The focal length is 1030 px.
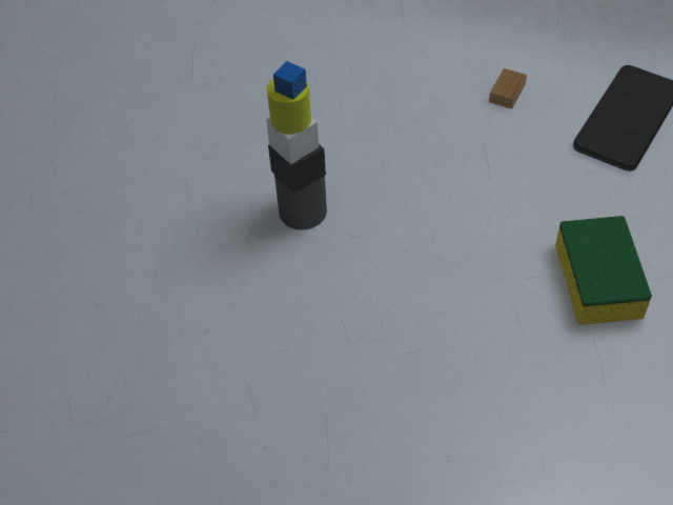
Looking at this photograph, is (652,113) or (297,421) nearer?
(297,421)

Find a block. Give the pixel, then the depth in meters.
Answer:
[507, 88], 1.124 meters

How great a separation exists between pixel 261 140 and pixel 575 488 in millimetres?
493

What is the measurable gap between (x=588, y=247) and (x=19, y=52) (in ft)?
2.279

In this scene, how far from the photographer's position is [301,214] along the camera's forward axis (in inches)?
39.81

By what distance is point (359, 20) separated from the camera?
4.017 feet

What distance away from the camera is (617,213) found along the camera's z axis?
1.031 meters

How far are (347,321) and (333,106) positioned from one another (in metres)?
0.285

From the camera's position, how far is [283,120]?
0.914 metres

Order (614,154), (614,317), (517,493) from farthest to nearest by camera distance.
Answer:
(614,154) → (614,317) → (517,493)

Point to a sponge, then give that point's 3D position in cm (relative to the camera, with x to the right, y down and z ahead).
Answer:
(603, 270), at (24.4, 1.7, 94.3)

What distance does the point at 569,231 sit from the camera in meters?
0.972

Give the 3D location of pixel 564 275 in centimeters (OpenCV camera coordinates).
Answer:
(21.7, 2.2, 98.2)

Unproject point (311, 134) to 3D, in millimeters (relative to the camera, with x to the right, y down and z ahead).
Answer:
(-23, -108, 941)

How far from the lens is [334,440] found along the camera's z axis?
0.887 m

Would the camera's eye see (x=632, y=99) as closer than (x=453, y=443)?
No

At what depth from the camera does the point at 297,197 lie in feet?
3.252

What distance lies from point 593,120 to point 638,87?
0.075 meters

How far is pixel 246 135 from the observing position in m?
1.114

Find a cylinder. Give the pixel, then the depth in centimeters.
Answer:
[288,110], 90.4 centimeters
